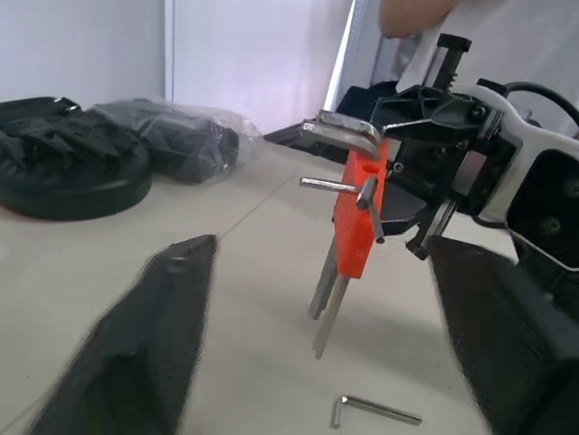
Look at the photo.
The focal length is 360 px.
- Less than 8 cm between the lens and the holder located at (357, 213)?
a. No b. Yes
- a
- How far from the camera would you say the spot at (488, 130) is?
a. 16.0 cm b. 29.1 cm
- a
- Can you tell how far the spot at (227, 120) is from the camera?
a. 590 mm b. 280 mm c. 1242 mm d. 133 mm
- a
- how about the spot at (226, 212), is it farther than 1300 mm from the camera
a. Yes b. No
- b
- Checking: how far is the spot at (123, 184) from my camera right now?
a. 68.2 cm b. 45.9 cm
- b
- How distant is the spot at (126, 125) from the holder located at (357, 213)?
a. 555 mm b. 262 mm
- a
